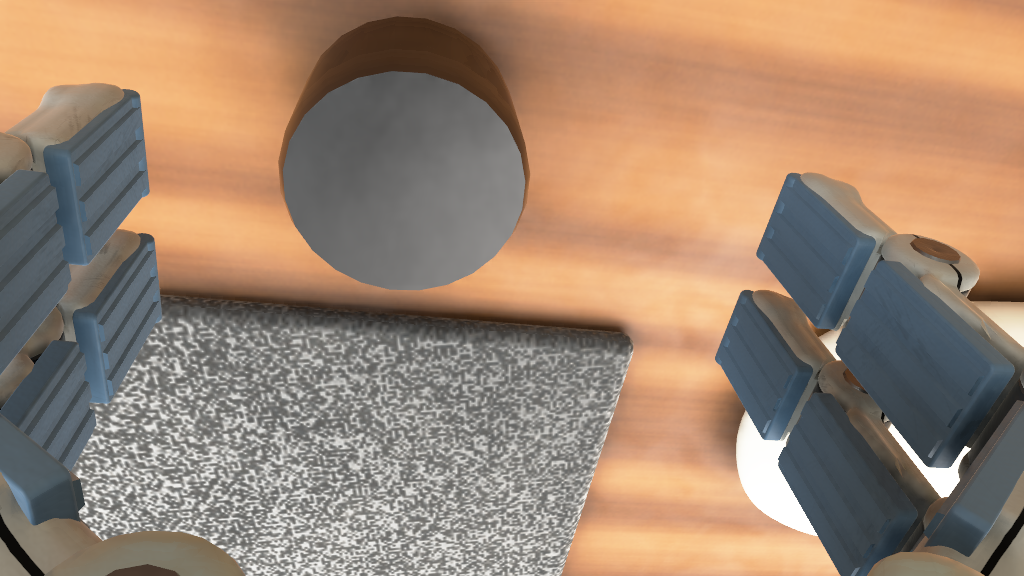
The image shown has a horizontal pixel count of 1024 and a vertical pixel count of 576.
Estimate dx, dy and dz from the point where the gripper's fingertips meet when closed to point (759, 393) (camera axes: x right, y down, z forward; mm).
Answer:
(59, 31, 2)

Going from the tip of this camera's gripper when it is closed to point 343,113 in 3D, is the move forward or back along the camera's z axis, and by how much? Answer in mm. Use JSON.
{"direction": "forward", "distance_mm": 41}

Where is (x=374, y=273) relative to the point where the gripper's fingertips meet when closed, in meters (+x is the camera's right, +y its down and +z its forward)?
(-0.032, 0.005, 0.068)

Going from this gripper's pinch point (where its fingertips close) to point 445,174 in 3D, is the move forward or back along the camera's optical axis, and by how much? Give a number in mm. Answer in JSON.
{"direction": "forward", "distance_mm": 53}

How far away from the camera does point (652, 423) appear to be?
331 millimetres

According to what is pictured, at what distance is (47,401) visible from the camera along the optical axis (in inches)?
4.05

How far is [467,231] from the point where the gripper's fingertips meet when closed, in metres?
0.064

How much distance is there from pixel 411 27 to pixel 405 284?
0.248 feet

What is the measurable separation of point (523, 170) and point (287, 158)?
6.3 centimetres

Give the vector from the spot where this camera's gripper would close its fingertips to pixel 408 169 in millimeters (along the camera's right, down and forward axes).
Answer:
(-20, -23, 51)

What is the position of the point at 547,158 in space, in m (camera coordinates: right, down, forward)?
(0.012, -0.045, 0.256)

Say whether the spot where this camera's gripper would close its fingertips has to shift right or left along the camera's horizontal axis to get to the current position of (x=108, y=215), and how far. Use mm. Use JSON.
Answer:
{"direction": "left", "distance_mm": 56}

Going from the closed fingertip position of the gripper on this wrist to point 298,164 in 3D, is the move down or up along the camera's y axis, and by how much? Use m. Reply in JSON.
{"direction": "up", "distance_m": 0.024}

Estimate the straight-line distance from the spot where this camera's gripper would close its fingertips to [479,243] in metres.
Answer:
0.066

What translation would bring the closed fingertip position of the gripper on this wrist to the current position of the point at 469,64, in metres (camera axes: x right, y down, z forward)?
(-0.003, -0.053, 0.055)

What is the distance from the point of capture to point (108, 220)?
116mm

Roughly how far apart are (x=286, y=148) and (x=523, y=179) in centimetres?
6.4

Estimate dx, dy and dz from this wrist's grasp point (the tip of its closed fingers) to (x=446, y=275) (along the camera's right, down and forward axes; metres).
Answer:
(-0.011, 0.005, 0.070)

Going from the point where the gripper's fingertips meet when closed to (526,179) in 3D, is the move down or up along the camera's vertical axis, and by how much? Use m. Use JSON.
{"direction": "up", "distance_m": 0.021}

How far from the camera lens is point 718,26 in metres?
0.237
